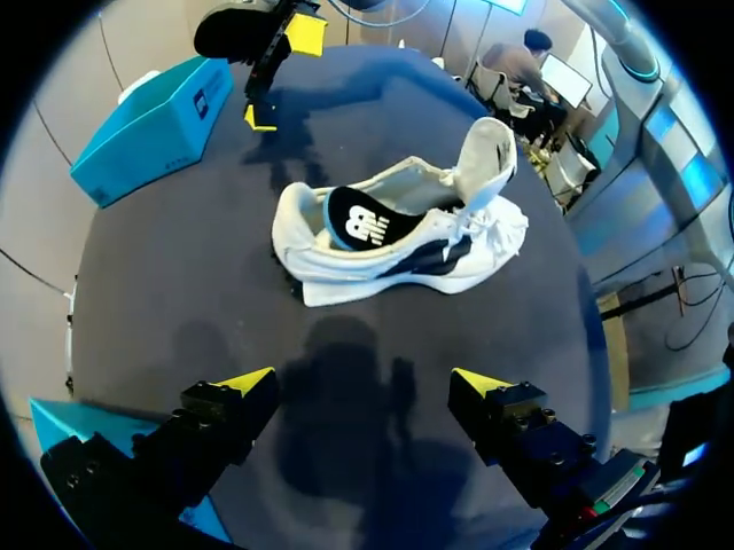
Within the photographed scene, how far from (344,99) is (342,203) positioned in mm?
383

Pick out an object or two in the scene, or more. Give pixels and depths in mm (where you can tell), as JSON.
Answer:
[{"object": "dark label", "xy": [203, 103], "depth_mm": 286}, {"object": "dark insole", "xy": [338, 212], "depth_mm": 175}, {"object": "blue shoebox", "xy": [145, 126]}, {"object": "white shoe", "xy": [459, 245], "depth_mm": 210}]

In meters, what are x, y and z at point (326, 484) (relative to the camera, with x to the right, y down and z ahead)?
(-0.040, 0.210, 0.182)

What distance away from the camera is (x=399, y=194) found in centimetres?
20.7

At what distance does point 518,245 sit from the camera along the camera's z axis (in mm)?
242

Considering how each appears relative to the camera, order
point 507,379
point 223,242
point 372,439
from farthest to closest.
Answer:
point 223,242
point 507,379
point 372,439

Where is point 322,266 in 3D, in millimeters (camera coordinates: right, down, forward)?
(-33, -11, 185)

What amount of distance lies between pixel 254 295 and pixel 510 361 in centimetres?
30.7

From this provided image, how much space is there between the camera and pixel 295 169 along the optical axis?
12.29 inches

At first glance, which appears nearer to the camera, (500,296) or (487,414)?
(487,414)

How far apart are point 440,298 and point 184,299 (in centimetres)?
30.5

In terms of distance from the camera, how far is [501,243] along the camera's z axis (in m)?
0.230

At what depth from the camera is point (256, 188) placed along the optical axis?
0.971 feet

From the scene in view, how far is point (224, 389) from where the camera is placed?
6.7 centimetres

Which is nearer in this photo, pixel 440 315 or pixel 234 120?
pixel 440 315

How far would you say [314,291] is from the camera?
22.7 cm

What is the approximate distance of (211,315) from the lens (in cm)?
23.2

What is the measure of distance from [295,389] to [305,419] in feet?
0.110
